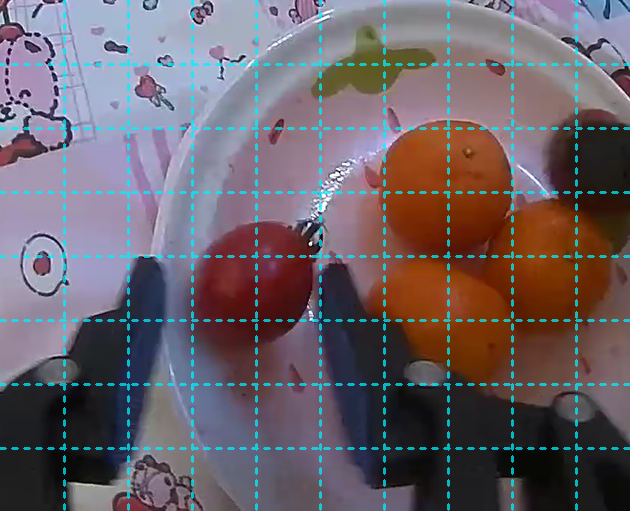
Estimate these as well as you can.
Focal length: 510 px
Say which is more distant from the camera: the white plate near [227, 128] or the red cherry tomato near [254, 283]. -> The white plate
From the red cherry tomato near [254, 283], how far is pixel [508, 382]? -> 10.5 centimetres
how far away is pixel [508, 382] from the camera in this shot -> 16.4 centimetres
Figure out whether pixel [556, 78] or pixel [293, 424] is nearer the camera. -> Pixel [293, 424]
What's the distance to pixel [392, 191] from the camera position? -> 15.1 centimetres
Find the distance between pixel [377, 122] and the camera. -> 17.8 centimetres
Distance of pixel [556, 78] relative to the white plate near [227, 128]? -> 13.1 centimetres
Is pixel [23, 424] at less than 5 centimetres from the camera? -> No
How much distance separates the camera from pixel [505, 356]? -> 13.6 centimetres
